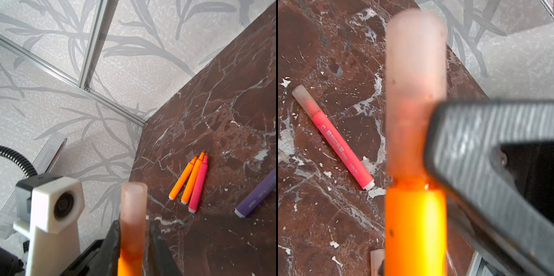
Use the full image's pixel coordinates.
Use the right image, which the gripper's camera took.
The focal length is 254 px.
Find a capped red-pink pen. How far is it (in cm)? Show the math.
Location: (334, 140)
Endpoints: (296, 88), (371, 187)
Apparent size = √((371 − 296)² + (187 − 88)²) = 124 px
Real size ≈ 13.4 cm
Distance = focal length × real size / apparent size = 254 × 13.4 / 124 = 27.4 cm
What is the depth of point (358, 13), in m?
0.43
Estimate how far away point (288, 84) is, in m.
0.29
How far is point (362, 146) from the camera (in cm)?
31.5
